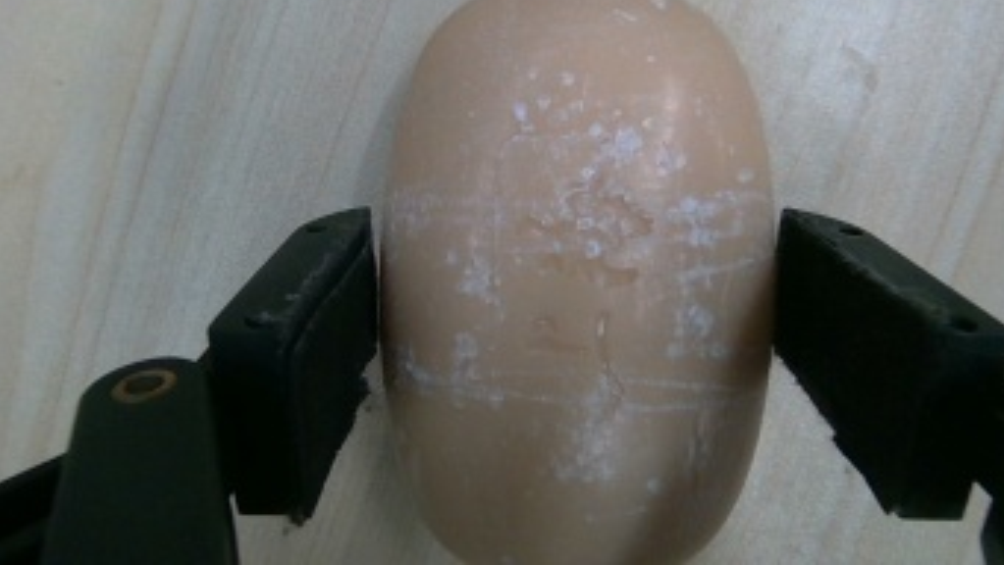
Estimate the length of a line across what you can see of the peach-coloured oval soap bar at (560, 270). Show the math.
Real size ~ 5.0 cm
Endpoints: (384, 270), (769, 270)
Size in the image = 769 - 384 = 385 px
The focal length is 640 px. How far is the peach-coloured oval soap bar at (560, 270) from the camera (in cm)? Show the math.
Distance from the camera = focal length * real size / size in the image = 640 * 5.0 / 385 = 8.3 cm
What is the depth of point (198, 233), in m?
0.114
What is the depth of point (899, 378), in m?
0.069
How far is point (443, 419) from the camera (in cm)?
7.8
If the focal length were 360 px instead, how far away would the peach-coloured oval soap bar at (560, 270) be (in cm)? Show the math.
Distance from the camera = focal length * real size / size in the image = 360 * 5.0 / 385 = 4.7 cm
